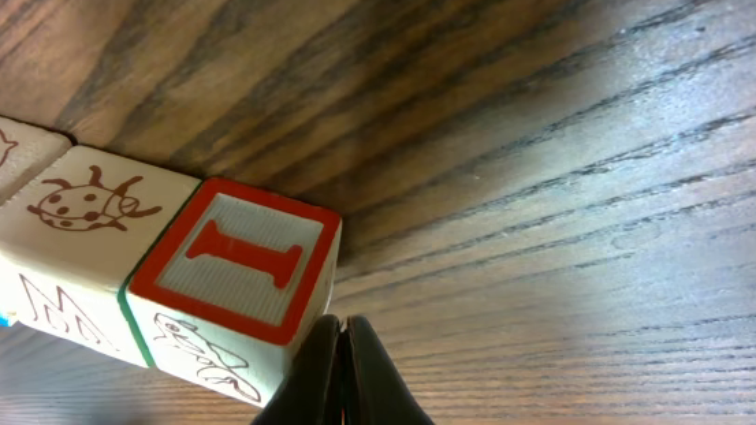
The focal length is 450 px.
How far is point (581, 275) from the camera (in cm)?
8.8
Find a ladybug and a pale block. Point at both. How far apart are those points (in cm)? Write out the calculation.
Ladybug: at (78, 208), depth ≈ 8.2 cm
Pale block: at (230, 286), depth ≈ 7.5 cm
Gap across the image ≈ 3.3 cm
Depth gap = 8.2 - 7.5 = 0.7 cm
Distance = √(gap across the image² + depth gap²) = √(3.3² + 0.7²) = 3.4 cm
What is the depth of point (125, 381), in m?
0.196
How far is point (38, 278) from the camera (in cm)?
7.5
